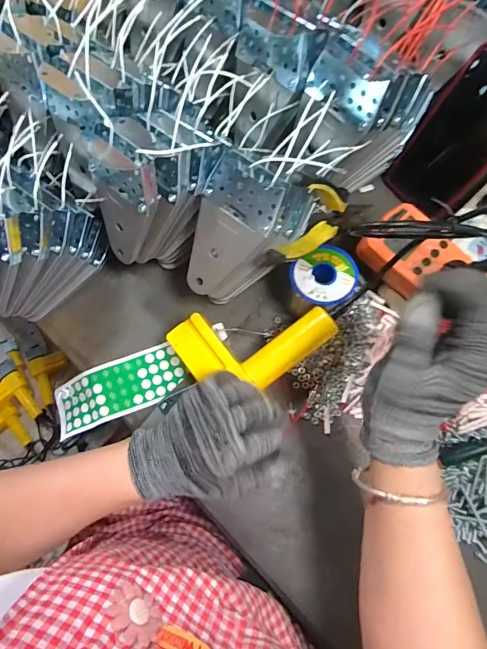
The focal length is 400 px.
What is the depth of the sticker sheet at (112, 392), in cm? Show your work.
Edge pixels: (58, 413), (182, 362)
Real size ~ 15.2 cm
Size in pixels = sqrt((182 - 58)**2 + (413 - 362)**2) = 134 px
Distance from the camera = focal length * real size / size in pixels = 400 * 15.2 / 134 = 45.4 cm
